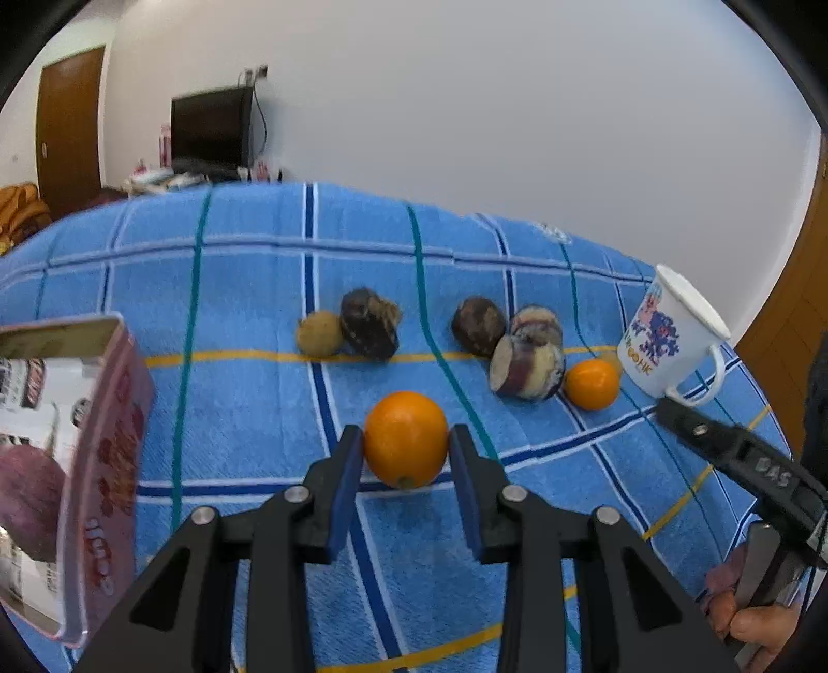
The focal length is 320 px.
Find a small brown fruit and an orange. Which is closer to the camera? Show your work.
Small brown fruit: at (320, 334), depth ≈ 16.8 cm
Orange: at (407, 440), depth ≈ 11.2 cm
Compare the depths: 11.2 < 16.8
Closer: orange
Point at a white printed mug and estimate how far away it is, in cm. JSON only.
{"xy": [667, 337], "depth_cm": 19.8}
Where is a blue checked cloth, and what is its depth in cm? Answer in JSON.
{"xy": [248, 404], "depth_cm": 14.5}
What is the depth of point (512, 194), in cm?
99.6
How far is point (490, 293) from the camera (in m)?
0.236
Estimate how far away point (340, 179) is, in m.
1.215
